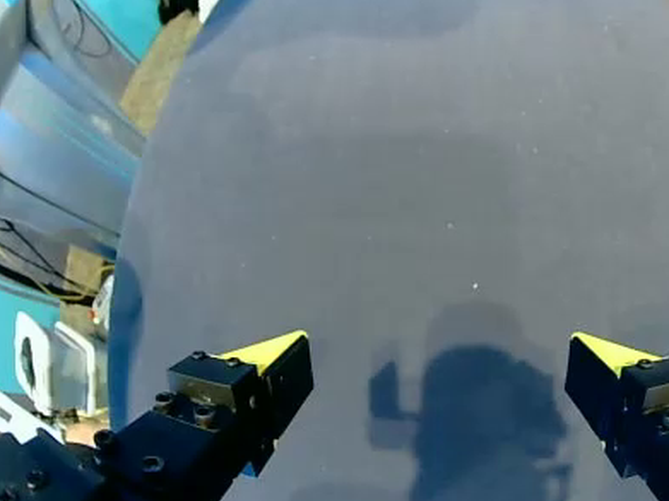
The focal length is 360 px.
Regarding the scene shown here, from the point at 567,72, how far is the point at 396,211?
0.662ft

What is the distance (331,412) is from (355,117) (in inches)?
9.71

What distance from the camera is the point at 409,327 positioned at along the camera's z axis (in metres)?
0.247

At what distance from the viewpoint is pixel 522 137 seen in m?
0.246

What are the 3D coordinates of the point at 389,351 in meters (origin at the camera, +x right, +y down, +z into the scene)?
(0.036, 0.072, 0.249)

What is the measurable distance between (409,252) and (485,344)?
0.086 m

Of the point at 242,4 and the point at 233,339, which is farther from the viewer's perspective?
the point at 242,4

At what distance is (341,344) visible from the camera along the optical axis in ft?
0.864

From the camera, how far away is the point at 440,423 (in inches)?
8.82

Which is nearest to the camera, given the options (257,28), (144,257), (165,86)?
(144,257)

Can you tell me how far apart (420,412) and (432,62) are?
0.298 metres

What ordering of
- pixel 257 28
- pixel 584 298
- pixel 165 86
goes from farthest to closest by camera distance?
pixel 165 86 > pixel 257 28 > pixel 584 298

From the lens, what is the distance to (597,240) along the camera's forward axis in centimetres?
20.7

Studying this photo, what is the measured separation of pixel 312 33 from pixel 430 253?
288 millimetres

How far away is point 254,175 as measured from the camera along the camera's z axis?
331 mm

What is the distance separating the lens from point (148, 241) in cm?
36.8

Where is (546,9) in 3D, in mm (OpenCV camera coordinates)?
(205, -252, 263)

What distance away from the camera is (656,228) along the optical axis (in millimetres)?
189

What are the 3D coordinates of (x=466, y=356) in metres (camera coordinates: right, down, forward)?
(0.086, 0.075, 0.228)

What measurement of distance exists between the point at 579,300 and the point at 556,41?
24.7 centimetres

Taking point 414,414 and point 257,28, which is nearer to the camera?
point 414,414

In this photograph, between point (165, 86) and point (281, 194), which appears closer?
point (281, 194)

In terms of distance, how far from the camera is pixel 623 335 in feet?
0.610
